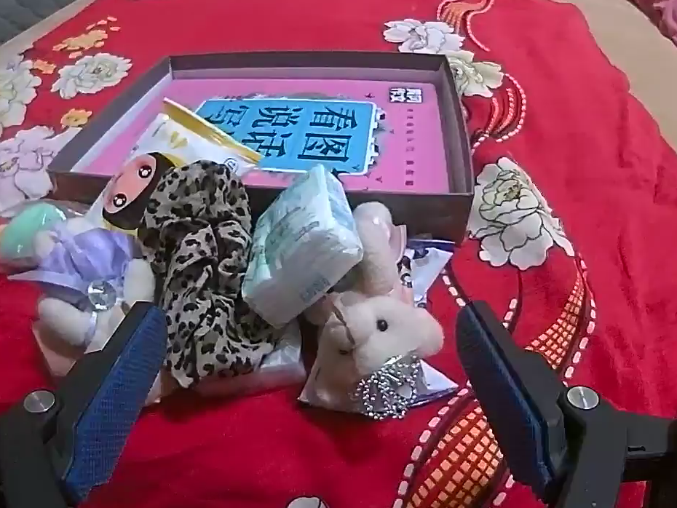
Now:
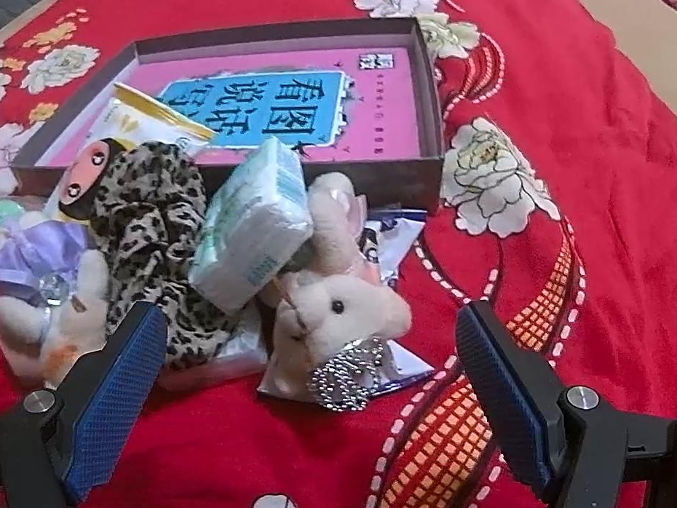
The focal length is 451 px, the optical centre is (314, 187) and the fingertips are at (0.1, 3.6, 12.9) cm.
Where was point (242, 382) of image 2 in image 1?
[282, 391]
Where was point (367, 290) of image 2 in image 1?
[407, 311]
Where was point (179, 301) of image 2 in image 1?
[228, 313]
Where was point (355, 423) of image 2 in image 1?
[388, 432]
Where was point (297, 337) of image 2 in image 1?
[345, 351]
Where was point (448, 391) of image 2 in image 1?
[470, 406]
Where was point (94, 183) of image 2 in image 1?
[141, 195]
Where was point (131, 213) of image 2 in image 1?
[184, 228]
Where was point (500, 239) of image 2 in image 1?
[520, 272]
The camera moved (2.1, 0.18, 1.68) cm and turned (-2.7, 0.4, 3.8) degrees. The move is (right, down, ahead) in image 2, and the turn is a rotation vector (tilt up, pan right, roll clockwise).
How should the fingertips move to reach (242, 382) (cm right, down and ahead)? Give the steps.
Match in image 1: (282, 391)
Lens distortion: too large to triangulate
Depth by eye ≈ 18.5 cm
Right of the camera ≈ -3.2 cm
Down from the camera ≈ 8.7 cm
Offset = (right, down, depth) - fingertips = (-3.2, 8.7, 18.5) - (0.1, 3.6, 12.9) = (-3.3, 5.1, 5.6) cm
Would the fingertips close on that exact spot? no
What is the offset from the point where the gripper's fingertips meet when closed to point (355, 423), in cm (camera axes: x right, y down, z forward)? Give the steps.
Match in image 1: (388, 432)
Lens distortion: too large to triangulate
Depth by eye ≈ 16.7 cm
Right of the camera ≈ 1.7 cm
Down from the camera ≈ 9.8 cm
Offset = (right, down, depth) - fingertips = (1.7, 9.8, 16.7) - (0.1, 3.6, 12.9) = (1.6, 6.2, 3.8) cm
Would the fingertips close on that exact spot? no
